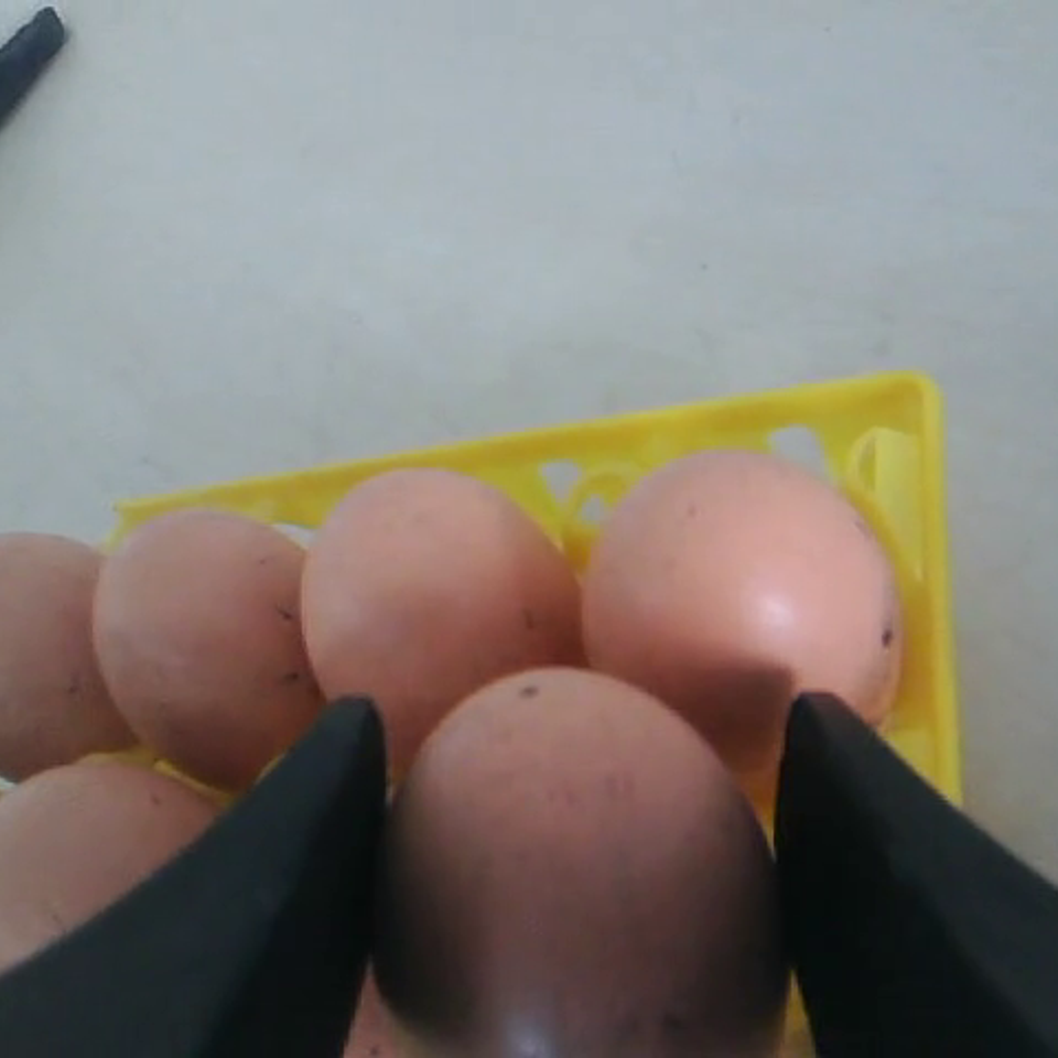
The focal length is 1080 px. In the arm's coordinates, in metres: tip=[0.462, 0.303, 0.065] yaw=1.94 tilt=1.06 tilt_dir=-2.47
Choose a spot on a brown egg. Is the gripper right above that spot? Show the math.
Brown egg: at (576, 884)
Spot straight below the gripper: (586, 772)
Error right in the image ≈ 0.009 m
Error up in the image ≈ -0.018 m
Image right, in the arm's axes = (cos(yaw), sin(yaw)) = (cos(1.94), sin(1.94)) = (-0.361, 0.933)
Image up, in the arm's axes = (-sin(yaw), cos(yaw)) = (-0.933, -0.361)
Move = error right × image right + error up × image up = 0.009 × (-0.361, 0.933) + (-0.018) × (-0.933, -0.361) = (0.014, 0.015) m
New position = tip + move = (0.462, 0.303) + (0.014, 0.015) = (0.476, 0.318) m
Distance to move = √(0.014² + 0.015²) = 0.021 m
Lined up (within 0.02 m)? 0.021 ≥ 0.02, so no
